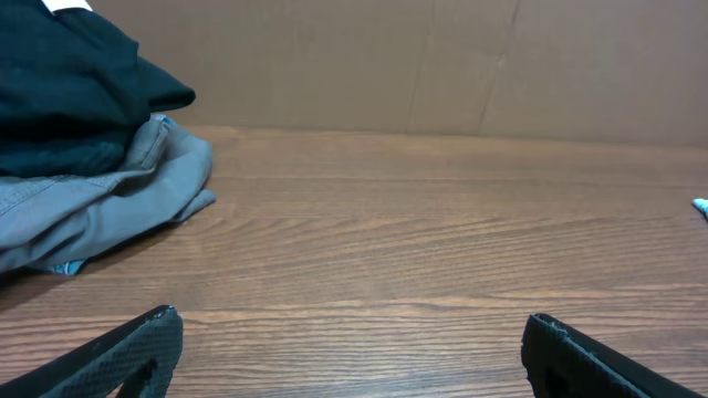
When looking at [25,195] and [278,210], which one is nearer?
[25,195]

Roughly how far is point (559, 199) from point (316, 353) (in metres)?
0.417

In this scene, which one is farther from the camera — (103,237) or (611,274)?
(611,274)

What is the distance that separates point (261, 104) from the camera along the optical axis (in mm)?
574

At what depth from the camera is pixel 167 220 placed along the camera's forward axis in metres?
0.338

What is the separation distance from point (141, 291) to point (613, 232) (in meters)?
0.534

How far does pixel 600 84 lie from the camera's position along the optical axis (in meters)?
0.662

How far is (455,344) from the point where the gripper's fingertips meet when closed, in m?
0.227

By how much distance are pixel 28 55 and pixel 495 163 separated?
0.576 metres

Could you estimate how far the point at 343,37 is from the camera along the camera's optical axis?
53.7cm

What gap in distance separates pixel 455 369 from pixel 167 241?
28.4cm

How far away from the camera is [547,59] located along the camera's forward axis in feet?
2.017

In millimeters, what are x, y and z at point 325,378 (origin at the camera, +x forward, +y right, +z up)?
(253, -21, -126)

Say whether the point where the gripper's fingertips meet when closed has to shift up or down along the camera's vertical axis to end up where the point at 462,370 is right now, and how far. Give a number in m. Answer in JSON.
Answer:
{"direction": "down", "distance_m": 0.096}

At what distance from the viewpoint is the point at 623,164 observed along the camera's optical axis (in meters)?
0.649

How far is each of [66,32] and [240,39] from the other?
0.803 feet

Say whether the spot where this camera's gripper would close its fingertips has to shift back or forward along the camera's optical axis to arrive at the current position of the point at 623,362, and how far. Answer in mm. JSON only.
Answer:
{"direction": "back", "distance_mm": 29}

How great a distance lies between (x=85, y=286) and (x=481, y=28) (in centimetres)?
60.9

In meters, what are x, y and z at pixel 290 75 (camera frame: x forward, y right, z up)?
(0.555, -0.101, 0.193)

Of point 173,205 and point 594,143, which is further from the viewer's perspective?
point 594,143

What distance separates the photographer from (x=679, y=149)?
0.746 metres

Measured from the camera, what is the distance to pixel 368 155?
21.84 inches

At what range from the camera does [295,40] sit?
527 mm

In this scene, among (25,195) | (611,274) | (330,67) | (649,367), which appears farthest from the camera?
(330,67)

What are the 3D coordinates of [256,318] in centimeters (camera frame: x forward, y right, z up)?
(28.8, -8.0, -9.5)

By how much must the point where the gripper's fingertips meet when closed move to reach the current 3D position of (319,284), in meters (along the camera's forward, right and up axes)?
(0.231, -0.032, -0.043)

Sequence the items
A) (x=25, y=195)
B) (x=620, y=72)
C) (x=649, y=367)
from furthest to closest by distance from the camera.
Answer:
(x=620, y=72), (x=649, y=367), (x=25, y=195)
